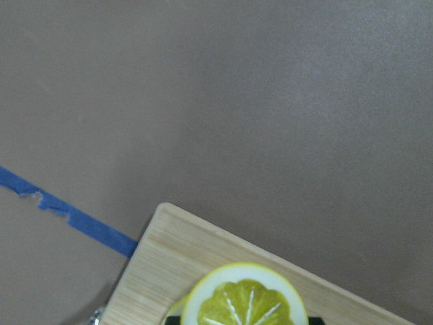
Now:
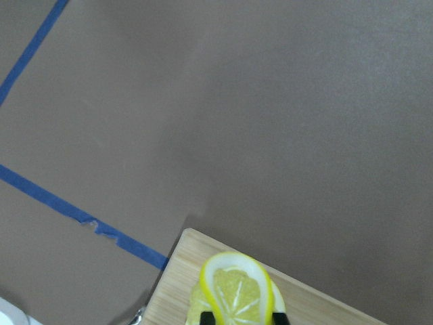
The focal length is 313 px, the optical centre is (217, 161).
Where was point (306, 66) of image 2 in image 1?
out of view
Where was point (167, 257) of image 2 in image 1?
[136, 241]
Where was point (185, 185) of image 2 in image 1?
[161, 147]
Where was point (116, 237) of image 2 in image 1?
[68, 214]
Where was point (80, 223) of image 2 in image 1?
[19, 194]
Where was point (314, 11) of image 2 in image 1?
out of view
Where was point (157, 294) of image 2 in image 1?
[121, 291]
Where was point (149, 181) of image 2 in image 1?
[113, 140]
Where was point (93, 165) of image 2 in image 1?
[37, 118]
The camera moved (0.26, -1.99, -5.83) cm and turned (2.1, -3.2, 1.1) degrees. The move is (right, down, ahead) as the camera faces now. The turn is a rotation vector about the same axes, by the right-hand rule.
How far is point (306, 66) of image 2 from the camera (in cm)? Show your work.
Match in image 1: out of view, so can't triangulate
Estimated depth ~ 25.6 cm
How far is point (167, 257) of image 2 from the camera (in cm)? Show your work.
Match in image 1: (136, 241)
Lens distortion: small
Corrected for the turn = (136, 241) rotated by (-2.1, 3.2, -1.1) degrees = (155, 254)
Parallax in x = 155 - 167 = -12 px
Pixels from centre = 155 - 217 = -62 px
Depth = (focal length * move right - pixels from centre * move ahead) / parallax = (313 * 0.26 - (-62) * (-5.83)) / (-12) = (81.38 - 361.46) / (-12) = -280.08 / (-12) = 23.3 cm
